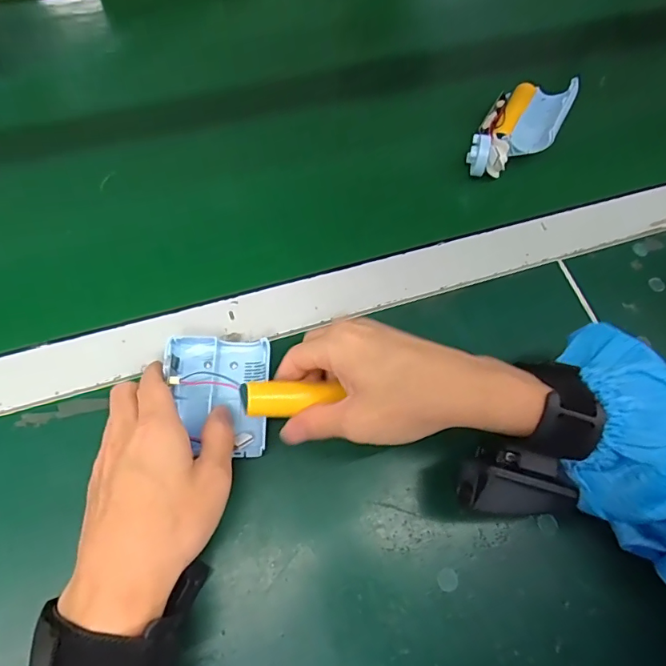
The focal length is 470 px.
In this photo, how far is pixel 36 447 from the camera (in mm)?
311

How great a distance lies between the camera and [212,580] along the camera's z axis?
28.6cm

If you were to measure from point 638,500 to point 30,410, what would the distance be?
15.02 inches

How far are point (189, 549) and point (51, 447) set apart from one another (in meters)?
0.15

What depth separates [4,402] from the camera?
318mm

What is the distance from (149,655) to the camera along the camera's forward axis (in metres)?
0.20

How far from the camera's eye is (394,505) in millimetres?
312

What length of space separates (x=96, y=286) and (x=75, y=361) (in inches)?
22.16

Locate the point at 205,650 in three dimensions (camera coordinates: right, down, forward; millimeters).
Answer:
(-75, 187, 273)

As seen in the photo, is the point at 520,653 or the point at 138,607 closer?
the point at 138,607

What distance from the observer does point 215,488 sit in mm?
254

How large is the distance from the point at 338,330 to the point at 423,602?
0.18m

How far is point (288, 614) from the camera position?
11.16 inches

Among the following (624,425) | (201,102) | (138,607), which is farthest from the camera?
(201,102)

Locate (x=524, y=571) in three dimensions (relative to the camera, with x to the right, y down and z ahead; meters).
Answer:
(0.124, 0.154, 0.300)

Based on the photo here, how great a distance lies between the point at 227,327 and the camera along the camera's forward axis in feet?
1.15

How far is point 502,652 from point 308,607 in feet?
0.40

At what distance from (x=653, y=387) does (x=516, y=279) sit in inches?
6.02

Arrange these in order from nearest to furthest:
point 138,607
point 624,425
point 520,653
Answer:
point 138,607, point 624,425, point 520,653

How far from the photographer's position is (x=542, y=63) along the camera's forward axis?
0.84 meters

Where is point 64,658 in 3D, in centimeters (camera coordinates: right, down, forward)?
(-11.6, 14.1, 20.1)

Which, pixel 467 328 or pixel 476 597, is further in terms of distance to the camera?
pixel 467 328
